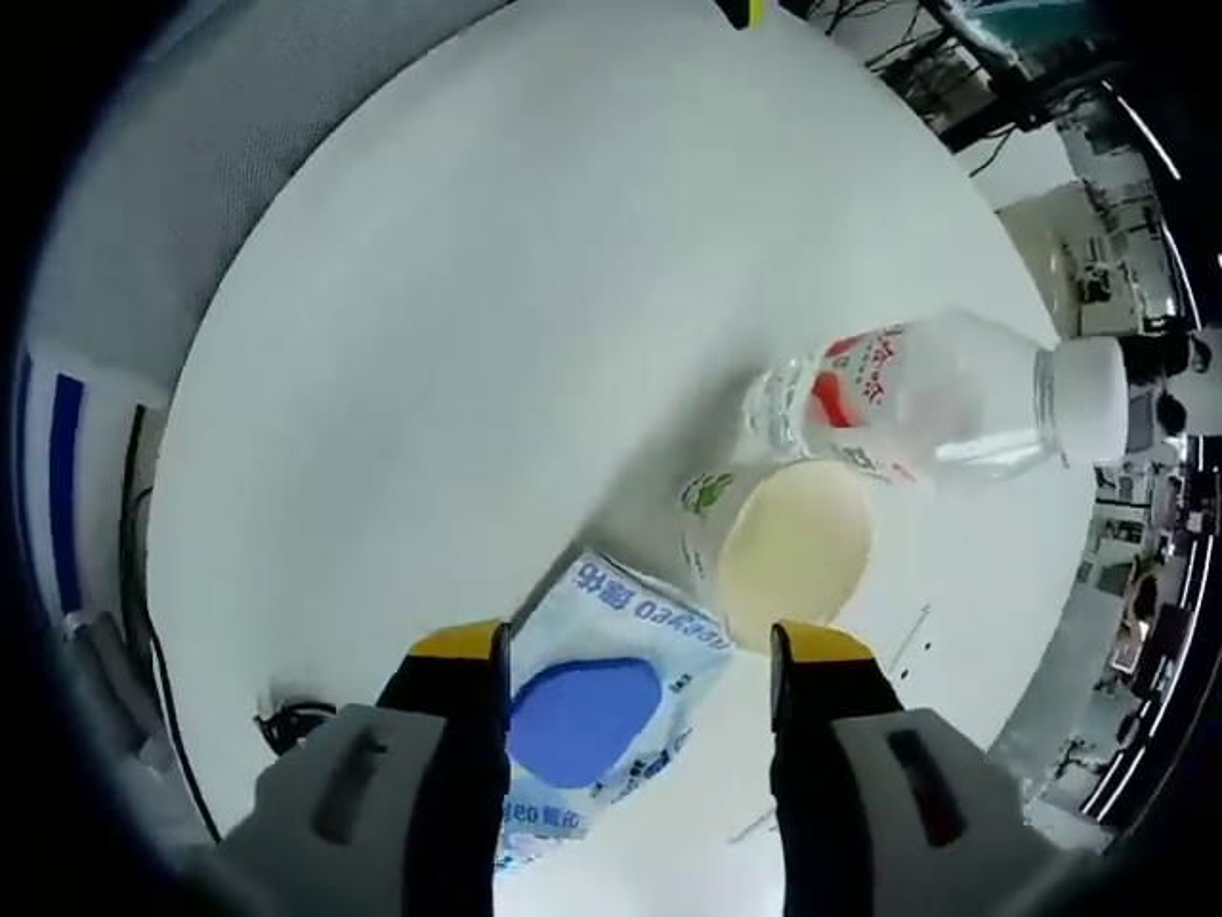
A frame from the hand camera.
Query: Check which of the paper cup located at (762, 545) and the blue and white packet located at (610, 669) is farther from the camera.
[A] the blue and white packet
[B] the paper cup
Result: A
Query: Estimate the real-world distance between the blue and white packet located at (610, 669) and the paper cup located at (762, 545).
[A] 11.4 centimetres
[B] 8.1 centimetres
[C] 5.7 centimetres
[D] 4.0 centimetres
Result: A
